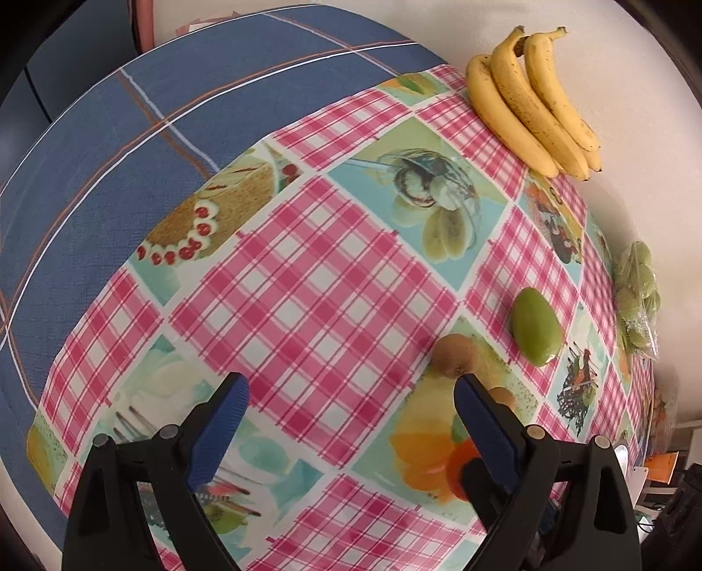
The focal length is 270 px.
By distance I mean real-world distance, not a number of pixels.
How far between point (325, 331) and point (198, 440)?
8.7cm

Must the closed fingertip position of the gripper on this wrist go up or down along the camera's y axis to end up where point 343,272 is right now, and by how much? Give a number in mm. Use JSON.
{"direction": "up", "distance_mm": 51}

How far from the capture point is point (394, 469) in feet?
0.44

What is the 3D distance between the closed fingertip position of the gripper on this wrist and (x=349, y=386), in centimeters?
1.2

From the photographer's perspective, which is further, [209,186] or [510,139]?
[510,139]

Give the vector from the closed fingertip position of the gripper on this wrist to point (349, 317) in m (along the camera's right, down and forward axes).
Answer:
(0.000, -0.026, 0.015)

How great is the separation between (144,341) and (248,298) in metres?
0.07

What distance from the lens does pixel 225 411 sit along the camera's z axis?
86mm

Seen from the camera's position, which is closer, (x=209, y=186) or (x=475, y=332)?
(x=209, y=186)

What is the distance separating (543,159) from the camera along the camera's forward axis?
8.36 inches

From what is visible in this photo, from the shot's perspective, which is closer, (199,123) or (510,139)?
(199,123)

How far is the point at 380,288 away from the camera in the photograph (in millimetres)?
153

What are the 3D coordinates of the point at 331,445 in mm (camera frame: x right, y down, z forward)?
(-10, 75, 128)

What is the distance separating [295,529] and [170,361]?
0.12 m

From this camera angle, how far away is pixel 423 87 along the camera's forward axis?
218mm

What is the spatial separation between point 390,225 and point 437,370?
9.2 centimetres

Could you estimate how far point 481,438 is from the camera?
0.266ft

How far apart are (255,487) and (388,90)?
0.33 metres

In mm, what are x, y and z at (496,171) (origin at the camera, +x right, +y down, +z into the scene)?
(140, -125, 209)

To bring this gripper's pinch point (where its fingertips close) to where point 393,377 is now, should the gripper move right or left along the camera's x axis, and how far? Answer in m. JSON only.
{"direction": "right", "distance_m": 0.025}

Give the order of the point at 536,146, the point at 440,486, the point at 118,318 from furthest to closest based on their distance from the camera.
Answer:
the point at 536,146 → the point at 440,486 → the point at 118,318

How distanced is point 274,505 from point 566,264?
0.32 m

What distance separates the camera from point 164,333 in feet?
0.39

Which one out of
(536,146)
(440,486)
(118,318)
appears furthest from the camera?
(536,146)

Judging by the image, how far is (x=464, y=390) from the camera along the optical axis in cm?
10.1

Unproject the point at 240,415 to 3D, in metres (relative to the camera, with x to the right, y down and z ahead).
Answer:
(-0.046, 0.047, 0.099)

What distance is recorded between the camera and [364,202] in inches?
6.39
